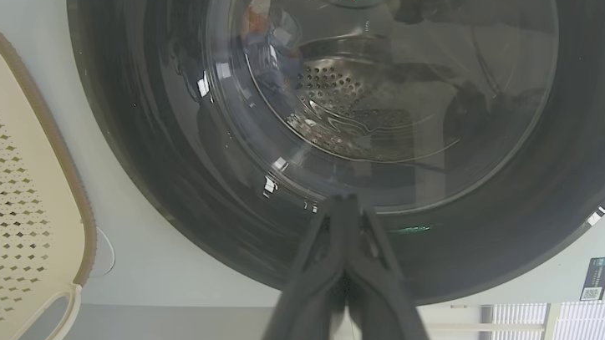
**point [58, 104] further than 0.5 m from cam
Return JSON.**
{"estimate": false}

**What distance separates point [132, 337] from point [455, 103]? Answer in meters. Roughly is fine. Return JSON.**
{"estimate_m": 0.69}

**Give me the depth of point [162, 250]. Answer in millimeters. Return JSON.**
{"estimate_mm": 490}

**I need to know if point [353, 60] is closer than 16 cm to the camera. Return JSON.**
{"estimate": false}

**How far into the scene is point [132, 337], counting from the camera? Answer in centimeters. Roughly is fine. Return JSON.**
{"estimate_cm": 76}

